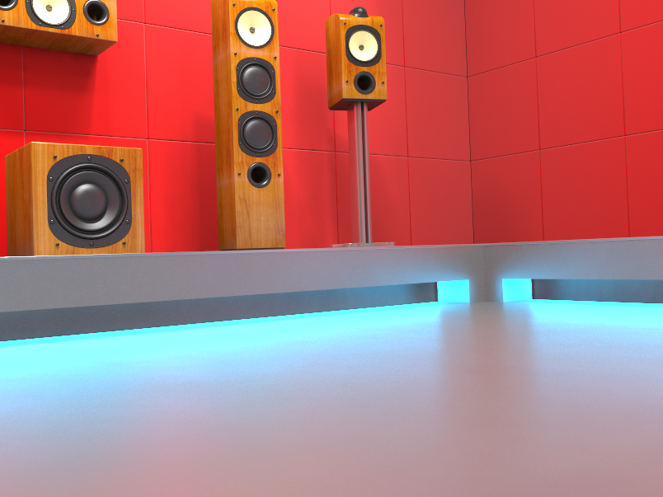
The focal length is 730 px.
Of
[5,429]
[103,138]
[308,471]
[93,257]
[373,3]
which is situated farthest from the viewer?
[373,3]

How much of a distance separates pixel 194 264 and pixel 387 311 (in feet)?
2.75

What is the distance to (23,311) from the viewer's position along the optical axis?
2.26m

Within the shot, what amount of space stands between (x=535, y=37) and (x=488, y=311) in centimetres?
191

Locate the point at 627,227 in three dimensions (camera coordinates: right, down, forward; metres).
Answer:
(1.42, -0.10, 3.51)

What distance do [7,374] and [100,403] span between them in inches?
18.2

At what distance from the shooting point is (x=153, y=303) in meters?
2.51

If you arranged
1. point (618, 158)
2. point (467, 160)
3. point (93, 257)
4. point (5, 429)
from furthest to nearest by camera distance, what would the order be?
point (467, 160), point (618, 158), point (93, 257), point (5, 429)

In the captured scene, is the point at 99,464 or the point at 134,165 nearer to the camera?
the point at 99,464

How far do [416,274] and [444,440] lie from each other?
2096 millimetres

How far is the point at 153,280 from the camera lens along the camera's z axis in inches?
90.5

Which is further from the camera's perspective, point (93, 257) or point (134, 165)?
point (134, 165)

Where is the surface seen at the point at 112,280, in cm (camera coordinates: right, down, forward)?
(-66, 10, 222)

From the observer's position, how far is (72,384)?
138 cm

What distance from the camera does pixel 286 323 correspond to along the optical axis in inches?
97.6

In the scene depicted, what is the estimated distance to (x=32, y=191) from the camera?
2.26 meters

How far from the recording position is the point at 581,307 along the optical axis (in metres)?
2.73

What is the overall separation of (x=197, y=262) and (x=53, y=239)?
1.48 ft

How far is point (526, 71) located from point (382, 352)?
9.05 ft

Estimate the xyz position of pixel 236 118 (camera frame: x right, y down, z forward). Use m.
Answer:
(-0.37, -0.50, 2.81)

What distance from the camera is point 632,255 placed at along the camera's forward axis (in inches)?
104

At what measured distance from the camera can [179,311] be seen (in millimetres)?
2561

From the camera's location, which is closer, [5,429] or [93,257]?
[5,429]
